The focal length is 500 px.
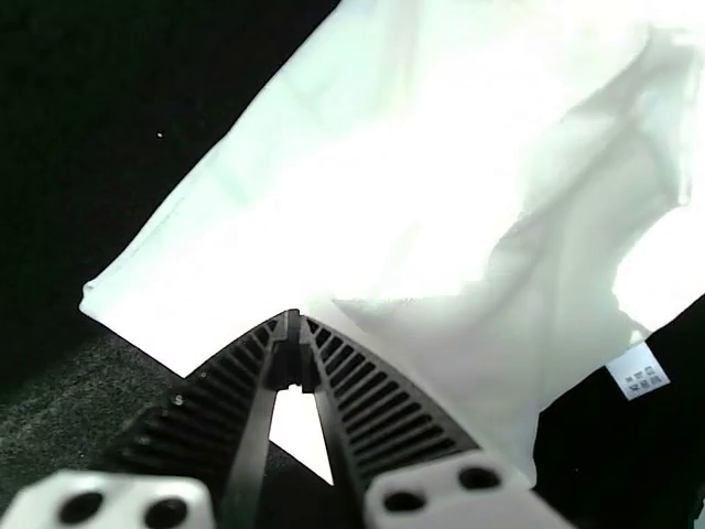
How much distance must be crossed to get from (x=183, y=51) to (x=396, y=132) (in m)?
0.06

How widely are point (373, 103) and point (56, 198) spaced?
0.09 m

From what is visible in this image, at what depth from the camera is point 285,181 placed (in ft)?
0.45

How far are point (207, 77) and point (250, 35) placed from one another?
0.01 metres

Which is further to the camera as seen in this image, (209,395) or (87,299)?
(87,299)

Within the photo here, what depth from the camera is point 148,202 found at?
0.14m

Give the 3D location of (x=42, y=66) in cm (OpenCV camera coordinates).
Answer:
(-7.5, -4.8, 12.6)

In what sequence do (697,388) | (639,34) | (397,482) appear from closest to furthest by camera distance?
(397,482), (639,34), (697,388)

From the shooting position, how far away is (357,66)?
0.419ft

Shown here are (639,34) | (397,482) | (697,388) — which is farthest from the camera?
(697,388)

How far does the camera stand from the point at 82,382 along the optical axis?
17.0cm

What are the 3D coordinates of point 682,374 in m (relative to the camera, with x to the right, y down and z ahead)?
(0.115, 0.039, 0.169)

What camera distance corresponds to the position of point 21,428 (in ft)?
0.59

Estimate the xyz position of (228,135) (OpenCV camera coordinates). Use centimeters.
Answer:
(-3.0, -3.3, 13.4)

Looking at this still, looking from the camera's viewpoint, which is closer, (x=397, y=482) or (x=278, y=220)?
(x=397, y=482)

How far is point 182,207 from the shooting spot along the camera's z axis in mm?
142

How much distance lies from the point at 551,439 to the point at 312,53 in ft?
0.51

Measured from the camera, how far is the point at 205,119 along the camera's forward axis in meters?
0.13

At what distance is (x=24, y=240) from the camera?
14.7 centimetres

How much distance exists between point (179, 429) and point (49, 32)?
0.333 feet

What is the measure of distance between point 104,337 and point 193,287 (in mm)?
38

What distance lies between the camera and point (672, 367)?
0.17m
